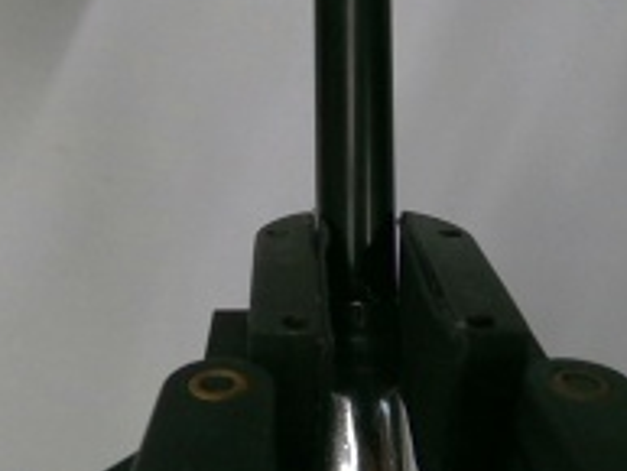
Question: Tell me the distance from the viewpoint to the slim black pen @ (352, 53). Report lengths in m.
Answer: Roughly 0.085 meters.

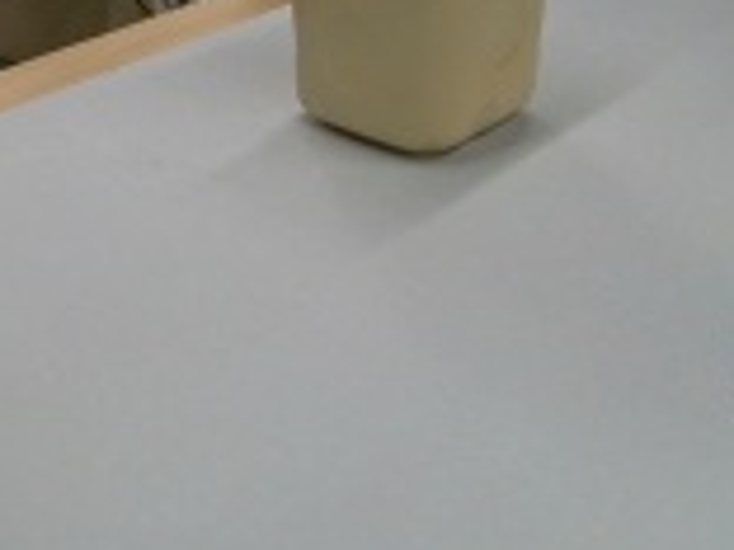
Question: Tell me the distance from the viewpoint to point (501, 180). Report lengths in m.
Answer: Roughly 0.404 meters.

